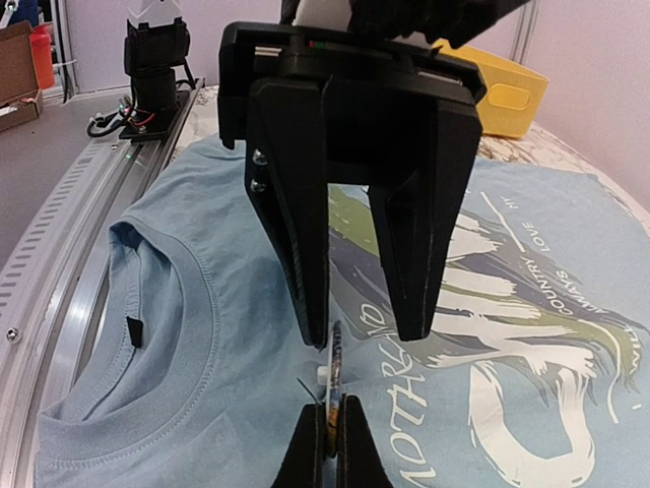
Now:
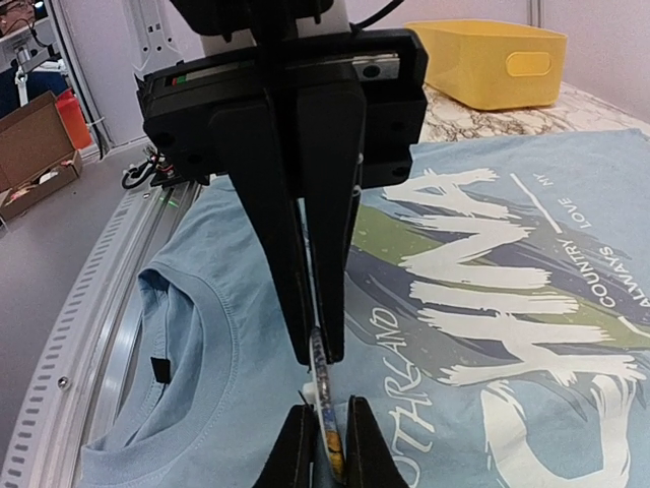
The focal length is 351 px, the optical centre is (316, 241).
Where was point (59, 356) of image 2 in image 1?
[7, 305]
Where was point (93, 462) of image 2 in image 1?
[55, 432]
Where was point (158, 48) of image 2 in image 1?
[162, 0]
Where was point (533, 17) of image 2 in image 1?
[516, 56]
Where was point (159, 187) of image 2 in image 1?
[128, 141]
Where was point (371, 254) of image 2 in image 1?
[354, 243]
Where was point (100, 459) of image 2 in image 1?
[63, 430]
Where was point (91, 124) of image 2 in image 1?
[62, 65]
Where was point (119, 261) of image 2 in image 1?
[80, 210]
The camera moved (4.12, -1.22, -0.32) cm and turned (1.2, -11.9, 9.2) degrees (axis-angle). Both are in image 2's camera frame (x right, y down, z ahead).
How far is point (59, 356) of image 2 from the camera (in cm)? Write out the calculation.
Same point in image 1: (7, 305)
Lens distortion: too large to triangulate
Depth ≈ 22.9 cm
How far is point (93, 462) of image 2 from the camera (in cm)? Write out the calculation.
Same point in image 1: (55, 432)
Lens distortion: too large to triangulate
Depth ≈ 14.1 cm
